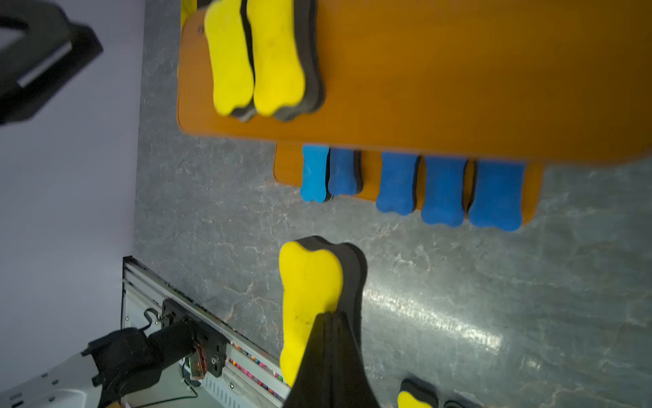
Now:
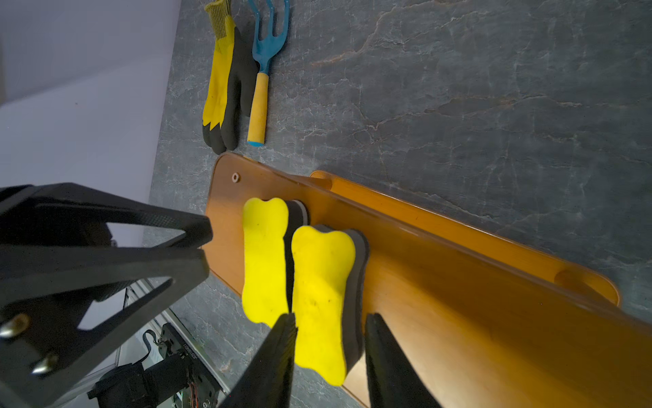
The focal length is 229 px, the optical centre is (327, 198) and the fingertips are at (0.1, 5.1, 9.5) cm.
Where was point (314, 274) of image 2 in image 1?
[268, 18]
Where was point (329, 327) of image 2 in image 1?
[286, 53]
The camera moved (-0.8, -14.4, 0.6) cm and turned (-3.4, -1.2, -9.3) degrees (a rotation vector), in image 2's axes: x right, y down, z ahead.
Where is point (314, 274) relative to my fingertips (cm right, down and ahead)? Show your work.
In image 1: (268, 18)
Lens distortion: small
With the camera's turn undone = (268, 18) rotated by (3.4, 1.2, 9.3) degrees = (303, -12)
Disparity in y = -12 − 274 = -286 px
Pixels from centre = -12 − 198 = -210 px
Depth = (focal length × move down − pixels from centre × move ahead) / disparity = (229 × (-14.4) − (-210) × 0.6) / (-286) = (-3297.6 − (-126)) / (-286) = -3171.6 / (-286) = 11.1 cm
Right of the camera ≈ -0.6 cm
Down from the camera ≈ 3.4 cm
From the fingertips = (right, down, depth) − fingertips = (-0.6, 3.4, 11.1) − (0.1, 5.1, 9.5) = (-0.7, -1.7, 1.6) cm
If I closed now, would that point be between the fingertips? no
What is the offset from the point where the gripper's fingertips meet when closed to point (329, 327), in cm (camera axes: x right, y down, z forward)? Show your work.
In image 1: (286, 53)
Lens distortion: small
With the camera's turn undone = (286, 53) rotated by (3.4, 1.2, 9.3) degrees = (315, 29)
Disparity in y = 29 − 327 = -298 px
Pixels from centre = 29 − 198 = -169 px
Depth = (focal length × move down − pixels from centre × move ahead) / disparity = (229 × (-14.4) − (-169) × 0.6) / (-298) = (-3297.6 − (-101.4)) / (-298) = -3196.2 / (-298) = 10.7 cm
Right of the camera ≈ 0.1 cm
Down from the camera ≈ 5.6 cm
From the fingertips = (right, down, depth) − fingertips = (0.1, 5.6, 10.7) − (0.1, 5.1, 9.5) = (0.0, 0.5, 1.2) cm
If I closed now, would that point be between the fingertips? maybe
